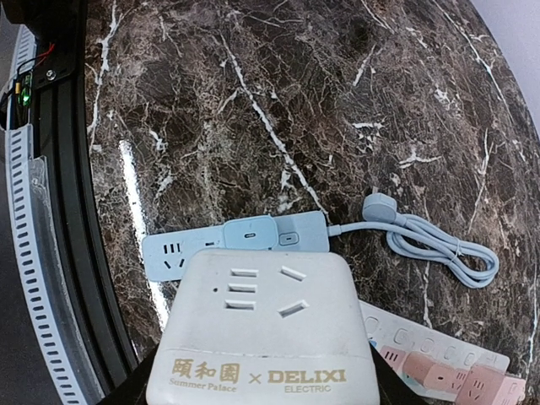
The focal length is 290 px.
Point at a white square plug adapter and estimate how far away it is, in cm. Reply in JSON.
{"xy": [265, 329], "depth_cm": 6.9}
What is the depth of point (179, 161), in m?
0.288
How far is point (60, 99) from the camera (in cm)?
28.4
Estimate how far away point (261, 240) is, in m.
0.216
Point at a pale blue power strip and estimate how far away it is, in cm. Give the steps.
Position in the image: (297, 232)
Opposite edges: (144, 261), (327, 227)
Apparent size = √((327 - 144)² + (261 - 227)²) = 186 px
Actual size ≈ 17.2 cm
Depth = focal length · actual size / apparent size = 290 · 17.2 / 186 = 26.8 cm
